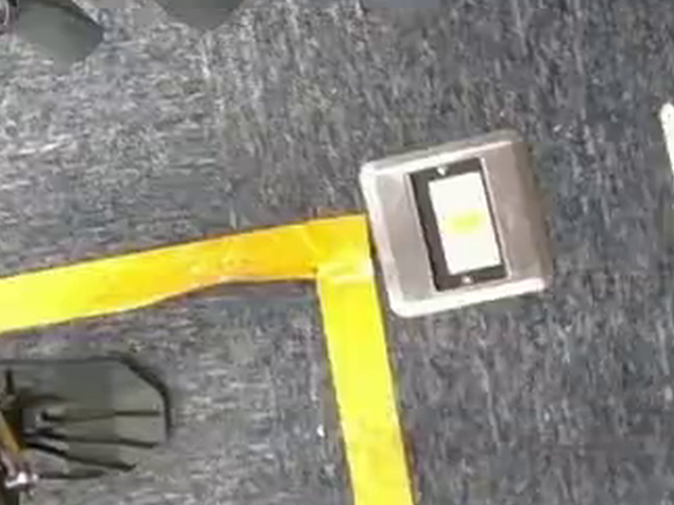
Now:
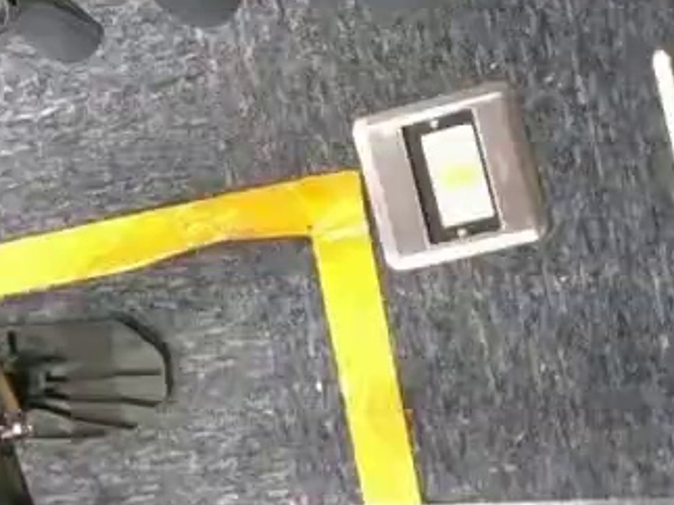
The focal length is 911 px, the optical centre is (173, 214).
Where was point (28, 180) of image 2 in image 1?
[28, 216]
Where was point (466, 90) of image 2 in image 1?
[475, 138]
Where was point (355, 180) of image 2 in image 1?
[362, 224]
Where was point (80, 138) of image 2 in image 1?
[82, 175]
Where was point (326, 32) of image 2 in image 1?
[335, 75]
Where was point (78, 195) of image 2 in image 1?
[79, 232]
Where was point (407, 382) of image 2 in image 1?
[410, 429]
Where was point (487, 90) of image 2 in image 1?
[496, 138]
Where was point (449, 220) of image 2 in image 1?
[455, 267]
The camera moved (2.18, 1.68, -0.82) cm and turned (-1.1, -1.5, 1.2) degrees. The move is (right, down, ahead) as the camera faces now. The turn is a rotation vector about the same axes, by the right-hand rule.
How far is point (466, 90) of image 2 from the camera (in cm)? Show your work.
Match in image 1: (475, 138)
Lens distortion: small
Without the rotation = (475, 138) rotated by (1.1, 1.5, -1.2) degrees = (500, 113)
Disparity in x = 500 − 466 = 34 px
Pixels from centre = 500 − 173 = 327 px
Depth = (focal length × move right − pixels from centre × move ahead) / disparity = (911 × 2.18 − 327 × (-0.82)) / 34 = (1985.98 − (-268.14)) / 34 = 2254.12 / 34 = 66.3 cm
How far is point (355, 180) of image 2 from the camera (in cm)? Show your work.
Match in image 1: (362, 224)
Lens distortion: small
Without the rotation = (362, 224) rotated by (1.1, 1.5, -1.2) degrees = (387, 202)
Disparity in x = 387 − 355 = 32 px
Pixels from centre = 387 − 173 = 214 px
Depth = (focal length × move right − pixels from centre × move ahead) / disparity = (911 × 2.18 − 214 × (-0.82)) / 32 = (1985.98 − (-175.48)) / 32 = 2161.46 / 32 = 67.5 cm
